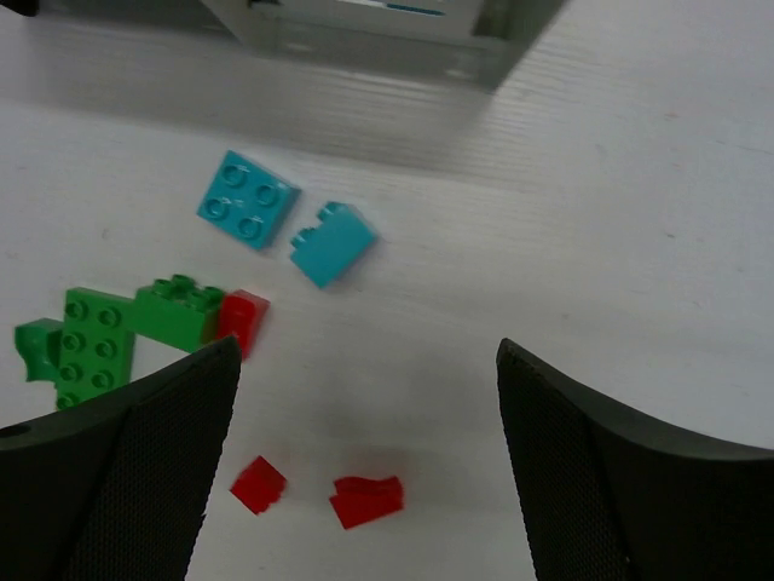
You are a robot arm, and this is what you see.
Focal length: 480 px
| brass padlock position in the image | not in this picture |
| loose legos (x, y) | (331, 242) |
